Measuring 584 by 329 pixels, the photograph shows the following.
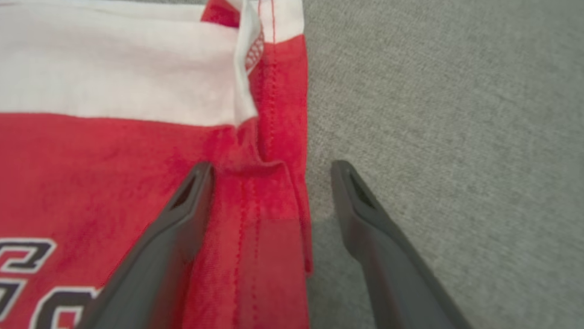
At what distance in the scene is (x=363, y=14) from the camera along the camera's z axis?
0.130 m

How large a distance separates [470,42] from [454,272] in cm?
9.6

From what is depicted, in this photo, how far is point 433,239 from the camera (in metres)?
0.104

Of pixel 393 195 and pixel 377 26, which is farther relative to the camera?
pixel 377 26

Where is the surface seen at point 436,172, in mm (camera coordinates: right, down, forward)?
(51, 3, 111)

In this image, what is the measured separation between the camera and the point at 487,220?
0.354ft

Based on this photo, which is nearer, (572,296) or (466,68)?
(572,296)

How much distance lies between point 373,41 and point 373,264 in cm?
9.1

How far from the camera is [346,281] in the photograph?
3.92 inches

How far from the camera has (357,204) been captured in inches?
3.45

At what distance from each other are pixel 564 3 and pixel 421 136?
0.394 feet

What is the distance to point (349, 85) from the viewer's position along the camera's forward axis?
116mm

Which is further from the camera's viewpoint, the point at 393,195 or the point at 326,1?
the point at 326,1

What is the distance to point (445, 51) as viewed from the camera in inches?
5.06

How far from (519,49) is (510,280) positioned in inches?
3.81

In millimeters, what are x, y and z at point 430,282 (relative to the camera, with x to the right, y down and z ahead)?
(29, 25, 68)

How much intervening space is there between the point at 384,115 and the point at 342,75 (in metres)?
0.022

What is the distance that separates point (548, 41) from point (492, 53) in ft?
0.106

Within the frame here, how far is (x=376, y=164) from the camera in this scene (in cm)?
10.9

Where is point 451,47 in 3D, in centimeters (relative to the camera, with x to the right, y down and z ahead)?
(6.7, -5.0, 13.0)

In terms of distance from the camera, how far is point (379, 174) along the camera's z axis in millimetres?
108
